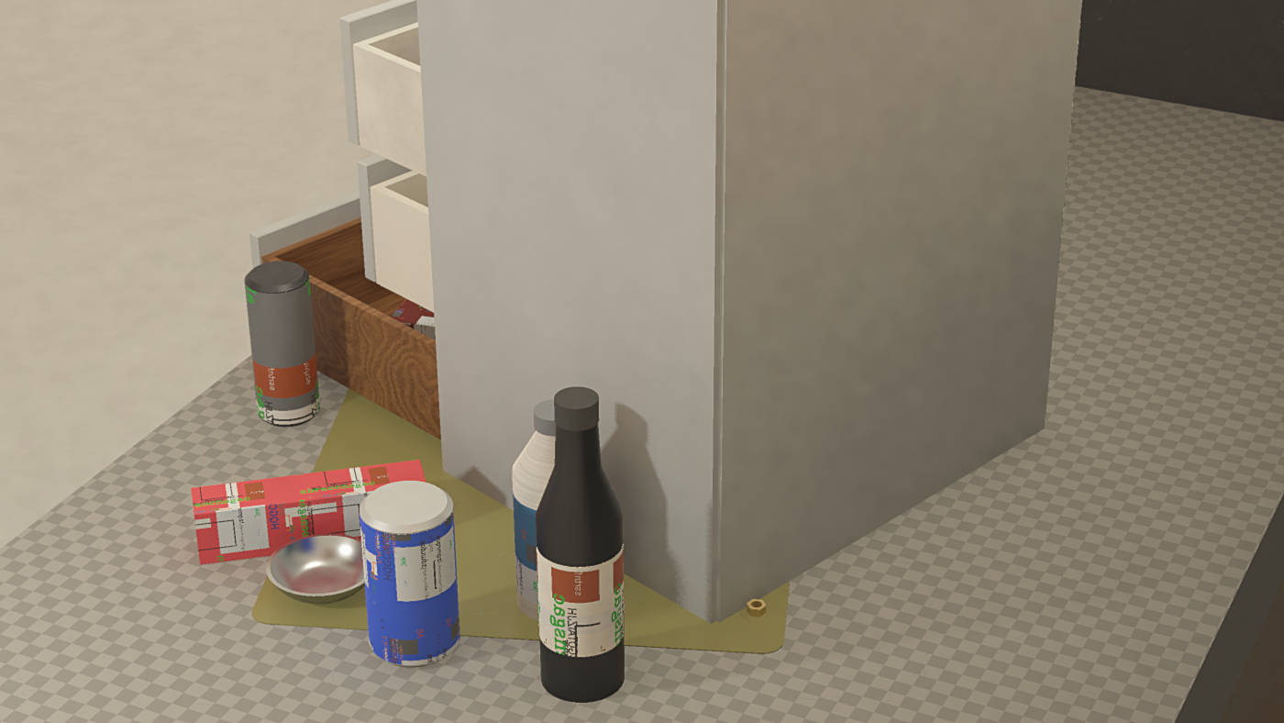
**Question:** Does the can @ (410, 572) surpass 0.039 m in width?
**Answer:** yes

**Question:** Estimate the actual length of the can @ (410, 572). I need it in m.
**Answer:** 0.13 m

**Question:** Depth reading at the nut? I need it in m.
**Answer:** 1.77 m

